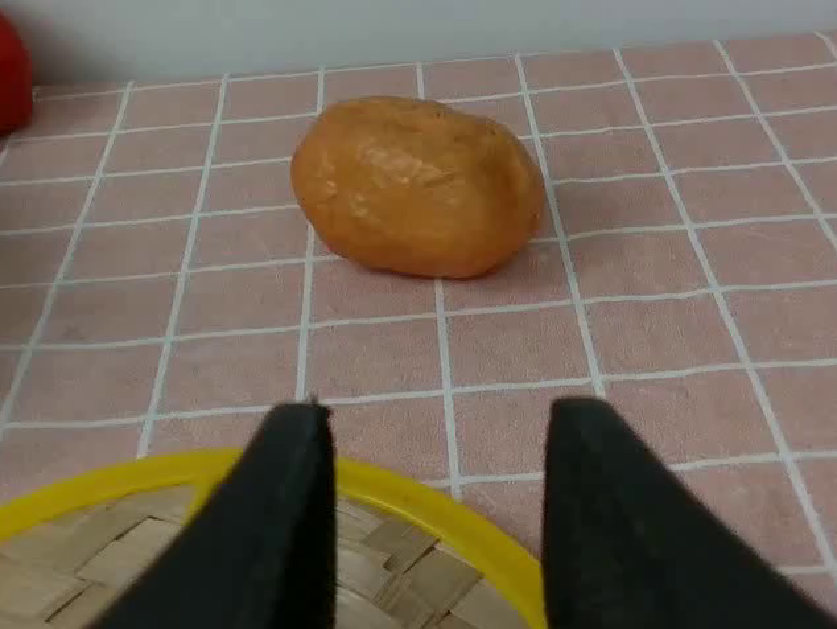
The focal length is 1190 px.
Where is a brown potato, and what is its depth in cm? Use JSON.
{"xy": [419, 190], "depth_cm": 36.8}
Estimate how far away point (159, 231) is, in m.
0.44
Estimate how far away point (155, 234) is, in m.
0.44
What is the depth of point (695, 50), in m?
0.54
